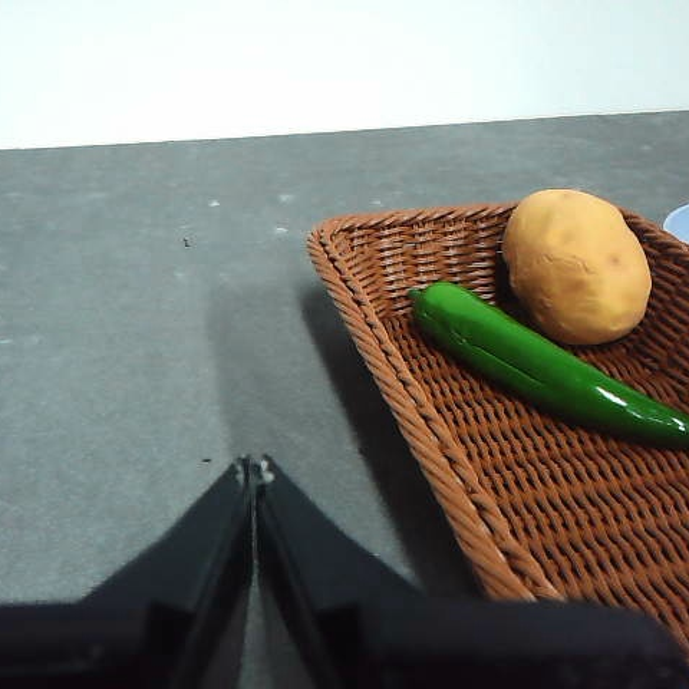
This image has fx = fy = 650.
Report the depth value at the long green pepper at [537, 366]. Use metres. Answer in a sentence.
From the lens, the long green pepper at [537, 366] is about 0.304 metres away.
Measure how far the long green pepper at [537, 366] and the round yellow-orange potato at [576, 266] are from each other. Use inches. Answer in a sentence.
The round yellow-orange potato at [576, 266] lies at a distance from the long green pepper at [537, 366] of about 2.6 inches.
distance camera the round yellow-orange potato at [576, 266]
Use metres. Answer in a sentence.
Along the camera's viewing axis, the round yellow-orange potato at [576, 266] is 0.331 metres out.
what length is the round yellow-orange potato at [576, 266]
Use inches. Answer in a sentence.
The physical length of the round yellow-orange potato at [576, 266] comes to roughly 3.6 inches.
